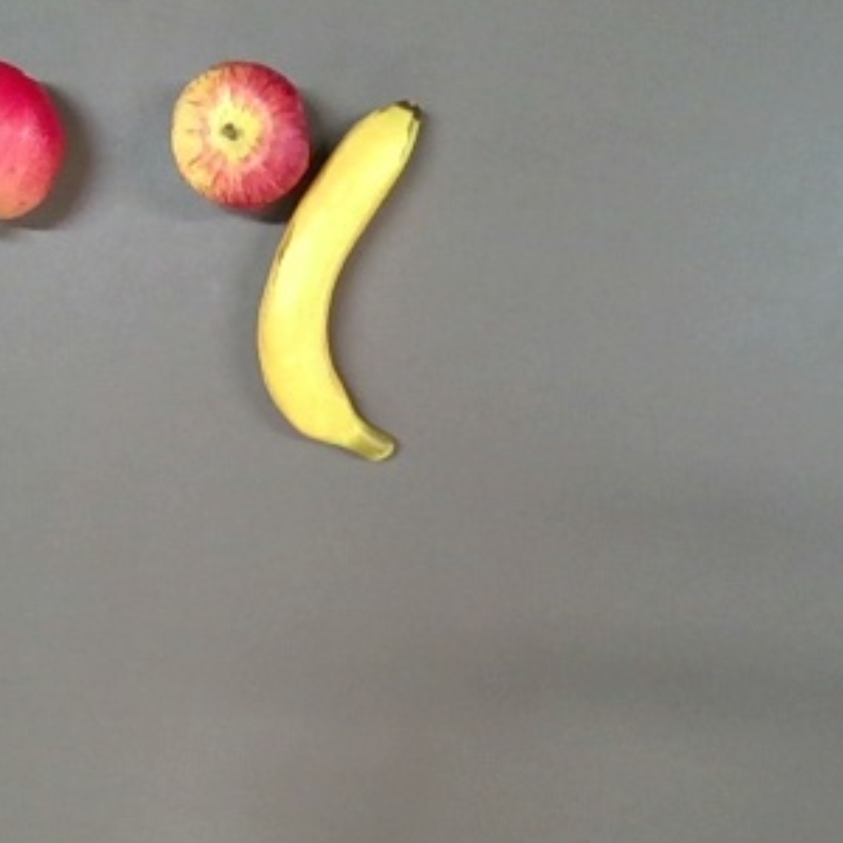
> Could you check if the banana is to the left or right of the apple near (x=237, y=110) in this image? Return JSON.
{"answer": "right"}
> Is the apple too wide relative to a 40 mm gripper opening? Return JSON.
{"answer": true}
